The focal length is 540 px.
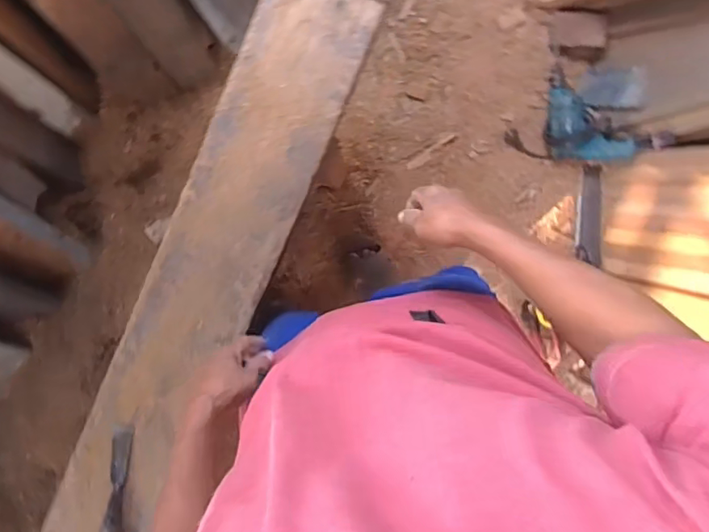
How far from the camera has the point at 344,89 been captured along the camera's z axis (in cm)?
81.8

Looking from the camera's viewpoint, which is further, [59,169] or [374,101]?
[374,101]

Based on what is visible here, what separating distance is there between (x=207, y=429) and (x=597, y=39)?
4.145ft

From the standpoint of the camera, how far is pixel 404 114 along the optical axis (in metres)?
1.387

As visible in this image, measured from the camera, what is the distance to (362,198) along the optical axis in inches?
55.59

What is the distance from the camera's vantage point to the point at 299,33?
80.3cm

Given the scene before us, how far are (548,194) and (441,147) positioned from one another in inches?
11.01

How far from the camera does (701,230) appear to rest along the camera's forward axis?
48.50 inches

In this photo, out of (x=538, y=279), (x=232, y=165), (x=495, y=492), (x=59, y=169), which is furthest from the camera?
(x=59, y=169)

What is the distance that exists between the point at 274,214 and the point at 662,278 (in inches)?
36.74

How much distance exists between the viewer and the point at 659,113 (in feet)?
4.390

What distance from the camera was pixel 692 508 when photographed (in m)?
0.234

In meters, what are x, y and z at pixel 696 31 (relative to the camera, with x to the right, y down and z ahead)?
(0.694, -0.503, 1.261)

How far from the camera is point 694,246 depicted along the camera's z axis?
125.4 centimetres

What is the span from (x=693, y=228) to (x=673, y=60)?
36.8 cm

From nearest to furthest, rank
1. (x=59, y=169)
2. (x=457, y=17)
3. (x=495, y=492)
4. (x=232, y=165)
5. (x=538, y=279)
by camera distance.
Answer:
(x=495, y=492) → (x=538, y=279) → (x=232, y=165) → (x=59, y=169) → (x=457, y=17)

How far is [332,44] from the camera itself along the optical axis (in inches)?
32.05

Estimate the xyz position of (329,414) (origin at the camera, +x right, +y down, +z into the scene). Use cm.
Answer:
(-2.1, 9.7, 37.6)

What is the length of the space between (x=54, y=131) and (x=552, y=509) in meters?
1.157

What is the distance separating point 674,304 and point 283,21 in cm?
101.5

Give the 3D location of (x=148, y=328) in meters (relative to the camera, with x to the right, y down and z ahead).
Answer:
(-0.327, 0.098, 0.817)

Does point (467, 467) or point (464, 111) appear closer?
point (467, 467)

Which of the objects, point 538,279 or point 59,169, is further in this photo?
point 59,169
